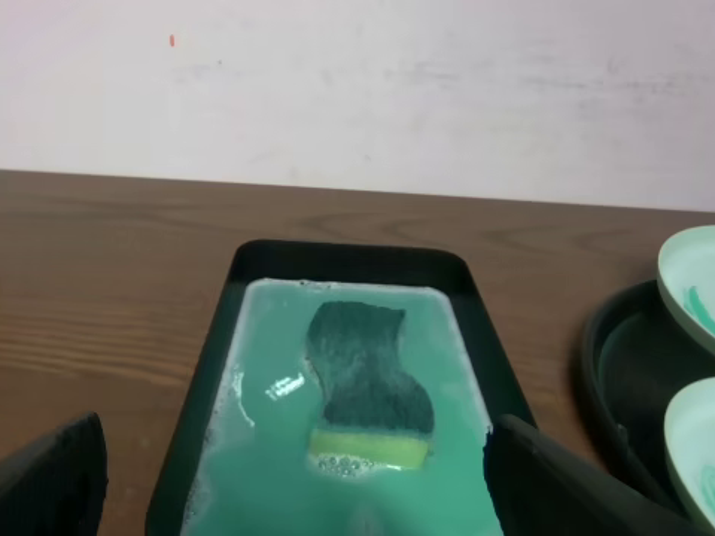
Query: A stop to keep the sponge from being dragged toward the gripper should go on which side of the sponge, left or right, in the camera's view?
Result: left
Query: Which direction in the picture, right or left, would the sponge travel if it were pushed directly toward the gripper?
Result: left
